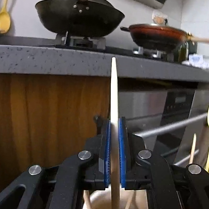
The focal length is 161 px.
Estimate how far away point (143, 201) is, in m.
0.14
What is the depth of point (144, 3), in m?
1.02
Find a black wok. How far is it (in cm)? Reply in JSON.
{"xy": [79, 16], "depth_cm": 46.4}
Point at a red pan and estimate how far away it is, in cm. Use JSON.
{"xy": [157, 34], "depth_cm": 71.1}
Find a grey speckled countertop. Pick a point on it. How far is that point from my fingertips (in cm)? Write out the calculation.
Where the fingertips would meet: pixel (115, 126), depth ≈ 13.1 cm
Grey speckled countertop: pixel (11, 62), depth ≈ 21.0 cm
Forward = object depth - fingertip depth = 21.0 - 13.1 = 7.9 cm
Right of the fingertips ≈ -16.1 cm
Down from the fingertips ≈ -6.9 cm
Total distance = √(forward² + right² + down²) = √(7.9² + (-16.1)² + (-6.9)²) = 19.2 cm
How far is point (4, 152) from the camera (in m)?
0.25
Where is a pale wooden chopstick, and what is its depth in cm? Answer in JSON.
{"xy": [114, 99], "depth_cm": 14.0}
